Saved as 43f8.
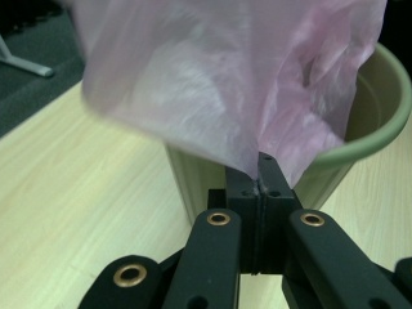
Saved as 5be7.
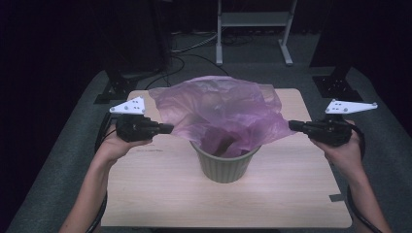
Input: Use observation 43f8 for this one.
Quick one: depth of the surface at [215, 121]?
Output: Close to 119 millimetres.
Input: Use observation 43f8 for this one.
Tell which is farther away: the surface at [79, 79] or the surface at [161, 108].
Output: Probably the surface at [79, 79].
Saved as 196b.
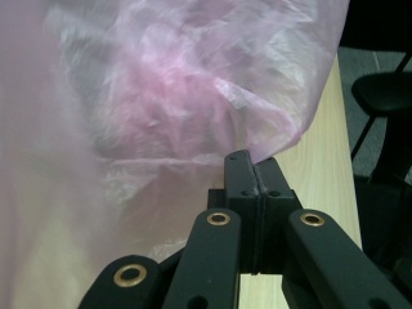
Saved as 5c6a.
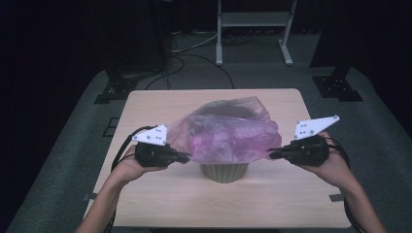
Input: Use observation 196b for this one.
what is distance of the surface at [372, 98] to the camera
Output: Depth: 414 millimetres.
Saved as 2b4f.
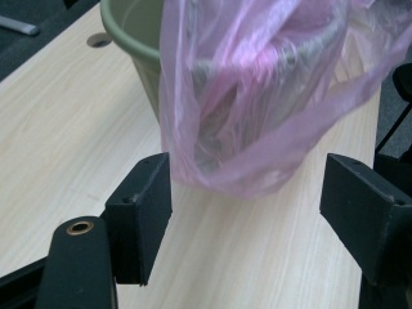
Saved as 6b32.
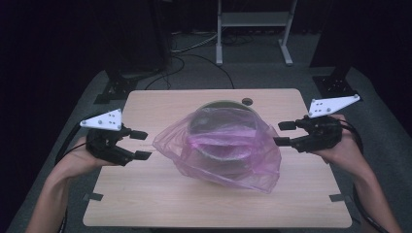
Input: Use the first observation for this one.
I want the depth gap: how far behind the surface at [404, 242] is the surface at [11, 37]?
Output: The gap is 1788 millimetres.
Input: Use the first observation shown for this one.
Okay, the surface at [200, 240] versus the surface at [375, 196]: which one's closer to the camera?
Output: The closer one is the surface at [200, 240].
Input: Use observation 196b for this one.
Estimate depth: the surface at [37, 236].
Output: About 260 millimetres.
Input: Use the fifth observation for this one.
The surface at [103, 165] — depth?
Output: 385 millimetres from the camera.
